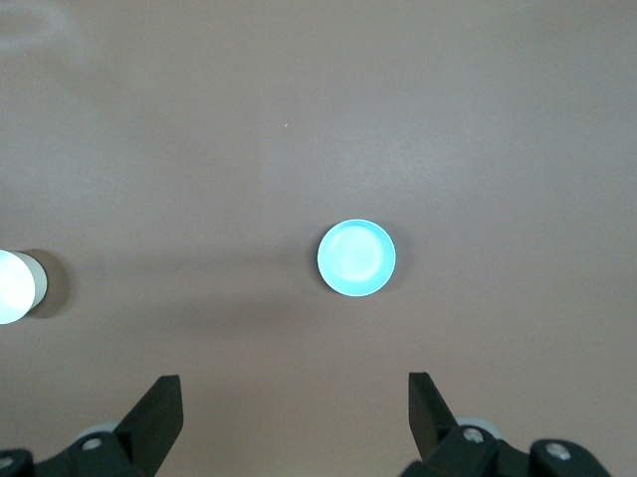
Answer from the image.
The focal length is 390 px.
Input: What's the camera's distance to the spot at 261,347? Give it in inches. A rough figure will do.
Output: About 26 inches
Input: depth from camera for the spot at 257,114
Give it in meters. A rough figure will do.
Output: About 0.61 meters
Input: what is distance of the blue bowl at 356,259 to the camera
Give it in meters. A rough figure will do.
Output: About 0.63 meters
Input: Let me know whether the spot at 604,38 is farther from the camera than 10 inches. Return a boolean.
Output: True
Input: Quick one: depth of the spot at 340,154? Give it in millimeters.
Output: About 620 millimeters
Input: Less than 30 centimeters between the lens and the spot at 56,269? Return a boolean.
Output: False
